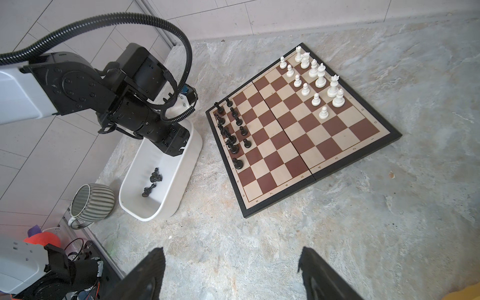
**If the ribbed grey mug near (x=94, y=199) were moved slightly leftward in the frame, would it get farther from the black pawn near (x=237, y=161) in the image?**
yes

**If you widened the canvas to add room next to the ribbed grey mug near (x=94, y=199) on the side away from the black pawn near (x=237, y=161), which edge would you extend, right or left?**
left

